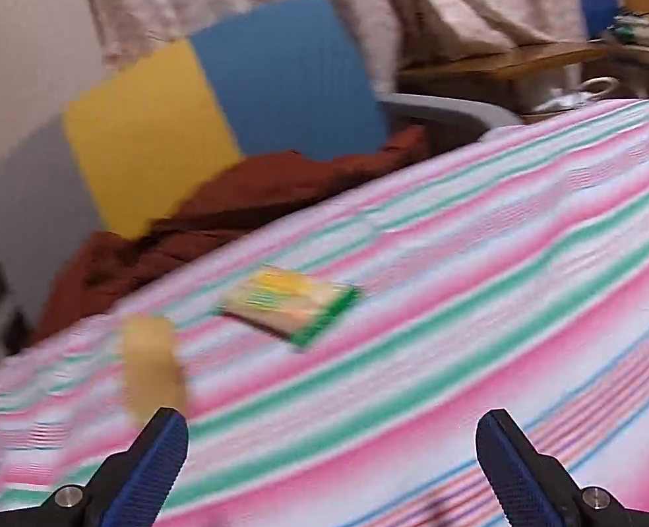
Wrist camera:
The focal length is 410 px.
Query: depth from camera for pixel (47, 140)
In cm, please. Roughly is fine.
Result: approximately 83 cm
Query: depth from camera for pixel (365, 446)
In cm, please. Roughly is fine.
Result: approximately 17 cm
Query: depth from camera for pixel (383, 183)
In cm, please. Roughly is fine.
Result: approximately 44 cm
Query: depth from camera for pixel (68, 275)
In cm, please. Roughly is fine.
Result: approximately 56 cm
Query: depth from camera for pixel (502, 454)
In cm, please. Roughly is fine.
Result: approximately 9 cm
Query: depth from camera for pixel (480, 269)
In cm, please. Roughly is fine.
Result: approximately 26 cm
